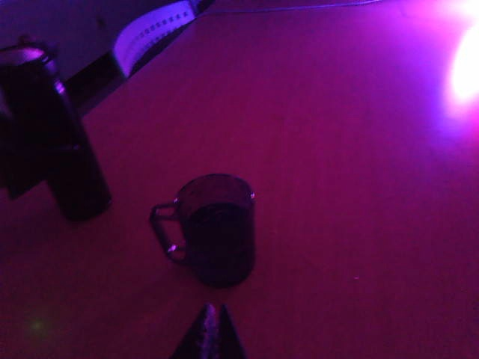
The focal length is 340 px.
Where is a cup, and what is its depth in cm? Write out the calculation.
Position in the image: (213, 206)
Opposite edges: (201, 177), (203, 282)
Apparent size = √((203 - 201)² + (282 - 177)²) = 105 px
True size ≈ 11.2 cm
Depth = focal length × true size / apparent size = 340 × 11.2 / 105 = 36.3 cm
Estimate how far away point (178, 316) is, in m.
0.345
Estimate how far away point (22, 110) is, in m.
0.361
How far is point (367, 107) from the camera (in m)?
0.644
